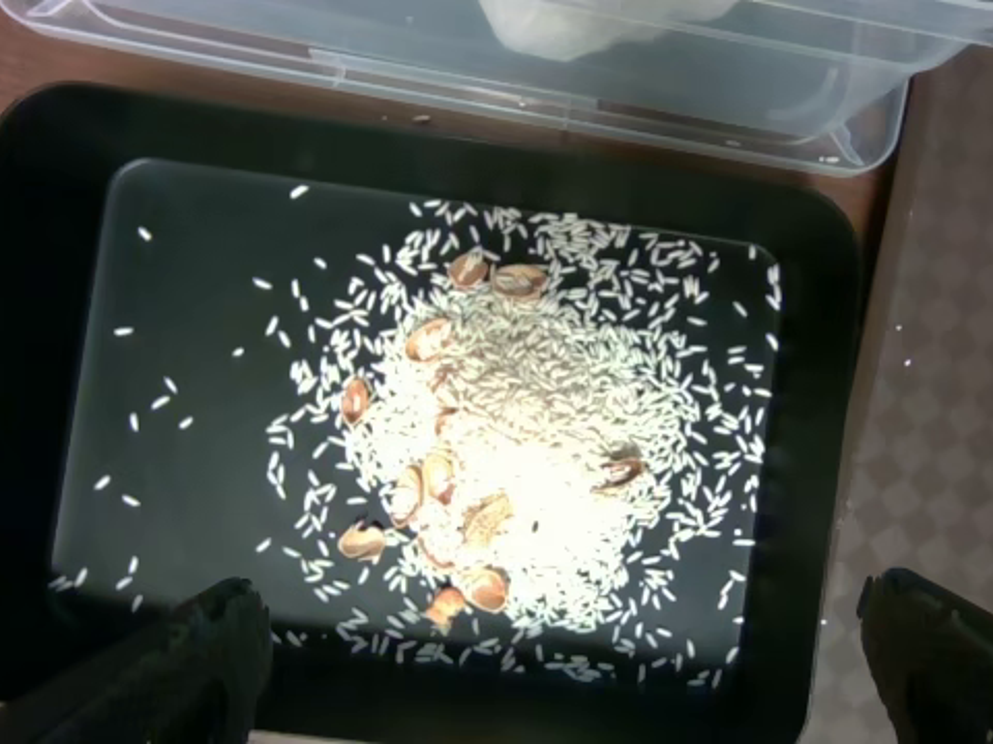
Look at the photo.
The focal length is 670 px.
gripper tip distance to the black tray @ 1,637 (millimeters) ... 222
